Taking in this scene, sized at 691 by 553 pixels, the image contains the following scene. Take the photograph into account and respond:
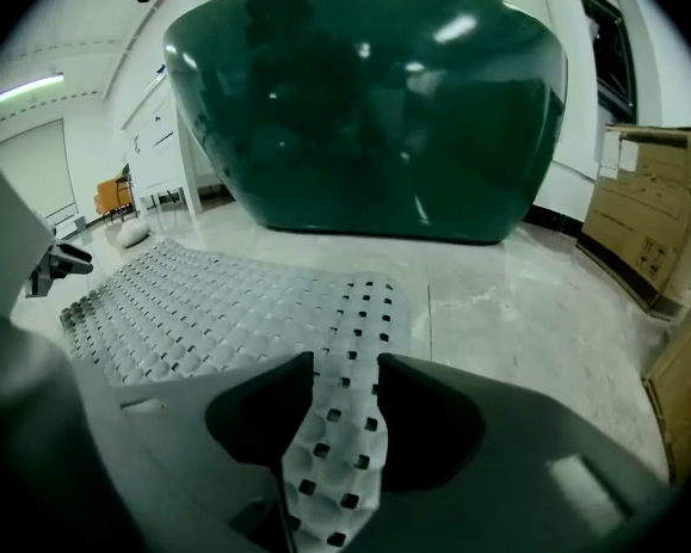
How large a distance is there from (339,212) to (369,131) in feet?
0.551

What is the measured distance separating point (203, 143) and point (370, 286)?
0.502 metres

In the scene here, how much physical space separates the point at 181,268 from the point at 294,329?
0.307 meters

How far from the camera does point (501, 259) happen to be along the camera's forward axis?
0.321 meters

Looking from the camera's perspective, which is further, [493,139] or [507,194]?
[507,194]

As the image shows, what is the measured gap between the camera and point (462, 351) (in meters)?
0.167

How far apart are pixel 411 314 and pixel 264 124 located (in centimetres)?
40.5

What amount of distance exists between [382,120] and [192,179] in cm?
93.9

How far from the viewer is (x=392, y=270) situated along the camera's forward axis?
295mm

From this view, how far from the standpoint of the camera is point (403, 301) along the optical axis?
0.228 metres

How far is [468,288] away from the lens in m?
0.251

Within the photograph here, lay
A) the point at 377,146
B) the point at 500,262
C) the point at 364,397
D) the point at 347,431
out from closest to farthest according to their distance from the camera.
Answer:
the point at 347,431
the point at 364,397
the point at 377,146
the point at 500,262

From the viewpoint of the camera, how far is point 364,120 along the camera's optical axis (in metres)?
0.233

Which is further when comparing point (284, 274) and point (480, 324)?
point (284, 274)

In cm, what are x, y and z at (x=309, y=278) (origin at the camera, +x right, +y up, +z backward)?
(-5.5, -0.4, -27.4)

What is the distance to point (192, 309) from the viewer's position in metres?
0.212

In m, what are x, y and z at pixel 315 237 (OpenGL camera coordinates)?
(-0.070, 0.092, -0.411)

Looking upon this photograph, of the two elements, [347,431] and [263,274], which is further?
[263,274]

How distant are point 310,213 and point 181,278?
0.294 metres

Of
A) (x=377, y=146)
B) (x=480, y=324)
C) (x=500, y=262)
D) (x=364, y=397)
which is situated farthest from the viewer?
(x=500, y=262)

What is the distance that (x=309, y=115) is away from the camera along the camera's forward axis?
0.239 meters

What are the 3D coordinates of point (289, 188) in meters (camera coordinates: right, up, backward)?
(-0.120, 0.187, -0.350)

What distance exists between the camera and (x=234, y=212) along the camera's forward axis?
26.71 inches
